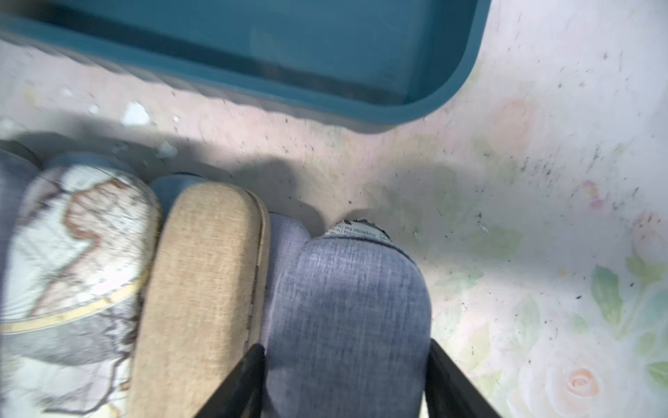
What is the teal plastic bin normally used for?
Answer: It is used for holding or storing things.
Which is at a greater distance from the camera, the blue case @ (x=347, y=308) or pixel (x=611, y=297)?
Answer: Pixel (x=611, y=297)
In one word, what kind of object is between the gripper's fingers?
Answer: Case
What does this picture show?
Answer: A gripper with dark fingers is at a rounded blue-grey case beside a row of similar cases, on a floral surface with a teal bin nearby.
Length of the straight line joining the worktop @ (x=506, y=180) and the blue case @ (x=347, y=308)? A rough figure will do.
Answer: Approx. 20 centimetres
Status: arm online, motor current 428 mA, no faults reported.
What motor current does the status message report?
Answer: 428 mA
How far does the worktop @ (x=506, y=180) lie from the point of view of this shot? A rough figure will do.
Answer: Approx. 20 centimetres
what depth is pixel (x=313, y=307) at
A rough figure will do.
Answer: Approx. 8 centimetres
